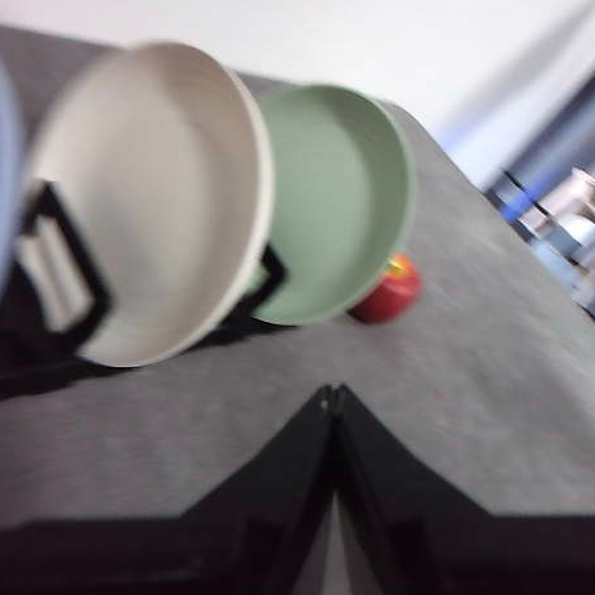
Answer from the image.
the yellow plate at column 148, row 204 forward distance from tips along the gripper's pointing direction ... 27.6cm
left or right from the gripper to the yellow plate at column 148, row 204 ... left
